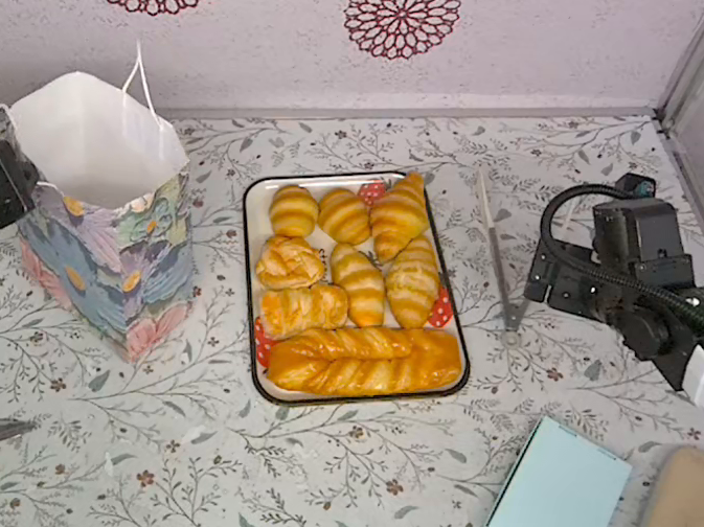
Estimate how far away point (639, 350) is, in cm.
60.1
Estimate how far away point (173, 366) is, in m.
0.970
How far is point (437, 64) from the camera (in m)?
1.222
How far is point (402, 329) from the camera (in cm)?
97.6
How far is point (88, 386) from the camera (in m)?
0.949
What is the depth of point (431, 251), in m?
1.051
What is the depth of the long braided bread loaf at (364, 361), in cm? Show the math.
Real size ~ 23.4 cm
Edges: (266, 361), (461, 361)
Size in pixels = 461 - 266 = 195 px
Focal length ~ 780 px
Depth = focal length * real size / size in pixels = 780 * 23.4 / 195 = 93.6 cm
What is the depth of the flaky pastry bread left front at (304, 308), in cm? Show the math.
Real size ~ 11.6 cm
Edges: (257, 315), (350, 300)
Size in pixels = sqrt((350 - 257)**2 + (315 - 300)**2) = 94 px
Depth = focal length * real size / size in pixels = 780 * 11.6 / 94 = 96.3 cm
